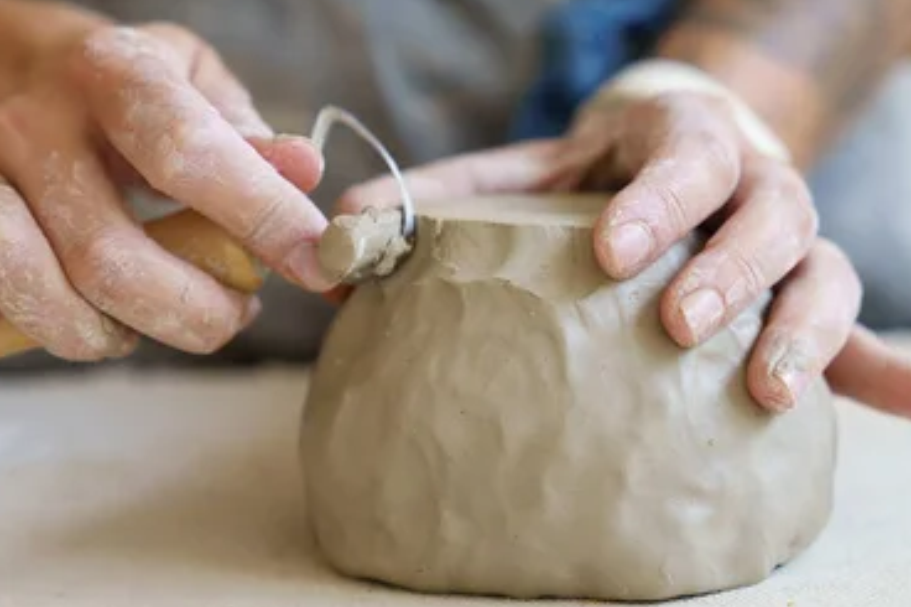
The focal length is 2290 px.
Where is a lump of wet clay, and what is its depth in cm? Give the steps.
Location: (548, 424)
Edges: (315, 370), (830, 494)
Apparent size = √((830 − 315)² + (494 − 370)²) = 530 px
Actual size ≈ 14.8 cm
Distance = focal length × actual size ÷ apparent size = 2290 × 14.8 ÷ 530 = 63.9 cm
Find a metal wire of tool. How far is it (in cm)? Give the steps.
Location: (375, 144)
Edges: (323, 110), (414, 231)
Apparent size = √((414 − 323)² + (231 − 110)²) = 151 px
Actual size ≈ 4.4 cm
Distance = focal length × actual size ÷ apparent size = 2290 × 4.4 ÷ 151 = 66.7 cm
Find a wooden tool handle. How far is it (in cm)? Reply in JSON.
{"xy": [1, 340], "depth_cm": 67.2}
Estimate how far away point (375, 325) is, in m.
0.666
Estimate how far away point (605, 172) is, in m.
0.726
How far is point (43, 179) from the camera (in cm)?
66.3
